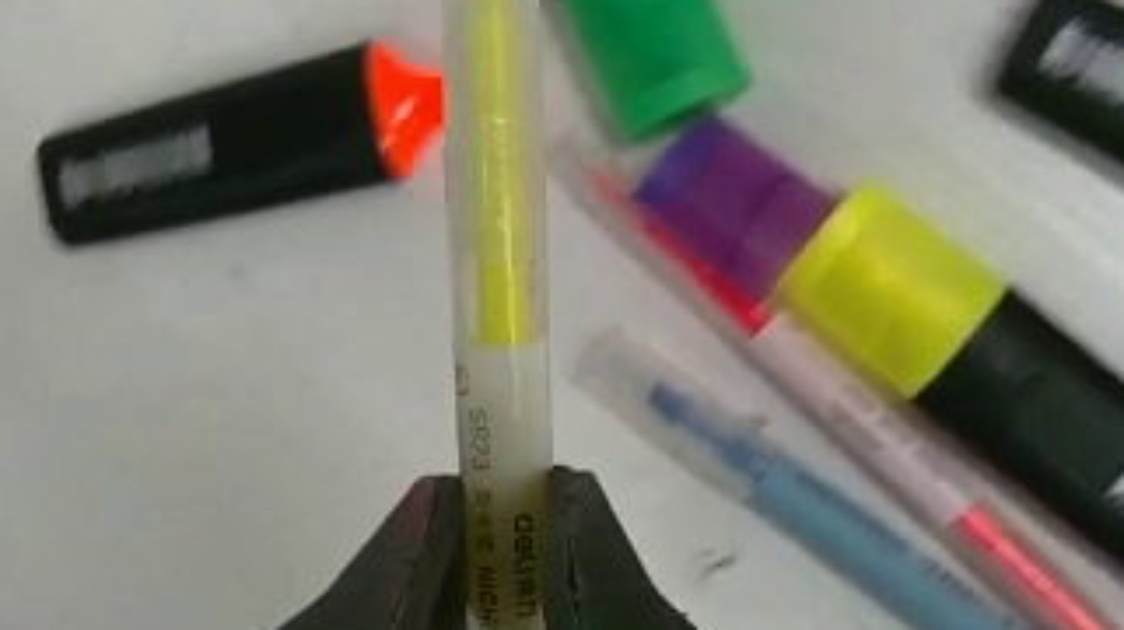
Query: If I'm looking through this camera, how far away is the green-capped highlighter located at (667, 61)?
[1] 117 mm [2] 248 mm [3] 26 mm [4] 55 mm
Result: 2
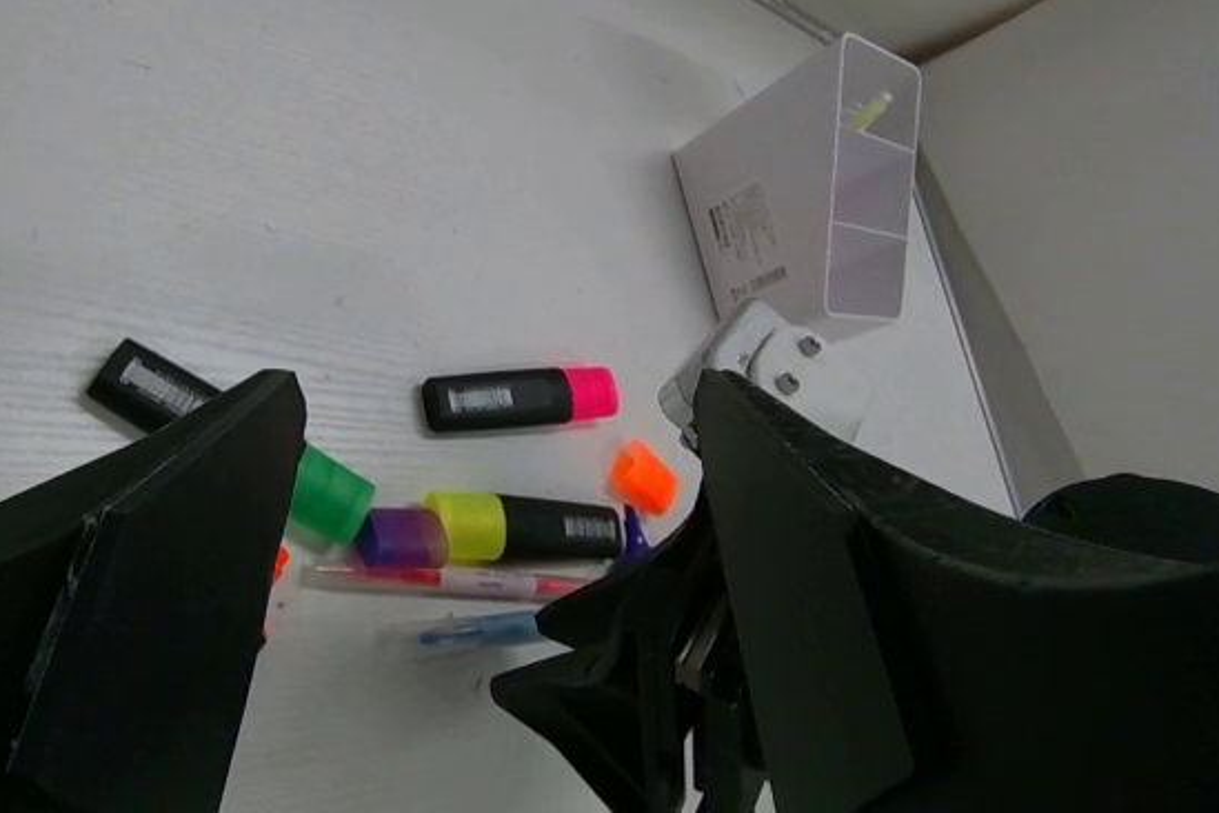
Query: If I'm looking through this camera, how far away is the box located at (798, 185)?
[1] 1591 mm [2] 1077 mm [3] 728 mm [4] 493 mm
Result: 4
